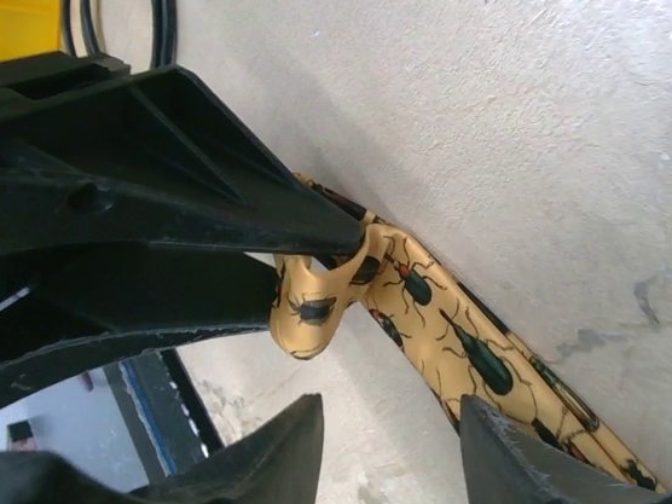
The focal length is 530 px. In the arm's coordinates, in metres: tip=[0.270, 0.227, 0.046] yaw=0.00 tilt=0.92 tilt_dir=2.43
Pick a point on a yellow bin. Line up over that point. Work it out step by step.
Yellow bin: at (1, 16)
Going straight down, the gripper lands at: (458, 367)
Gap right in the image ≈ -0.400 m
Gap up in the image ≈ 0.175 m
Image right, in the arm's axes = (cos(yaw), sin(yaw)) = (cos(0.00), sin(0.00)) = (1.000, 0.000)
Image up, in the arm's axes = (-sin(yaw), cos(yaw)) = (0.000, 1.000)
Move = gap right * image right + gap up * image up = -0.400 * (1.000, 0.000) + 0.175 * (0.000, 1.000) = (-0.400, 0.175) m
Goal = tip + move = (0.270, 0.227) + (-0.400, 0.175) = (-0.130, 0.402) m
Distance to move = sqrt((-0.400)^2 + 0.175^2) = 0.437 m
Already lined up (within 0.02 m)? 0.437 >= 0.02, so no
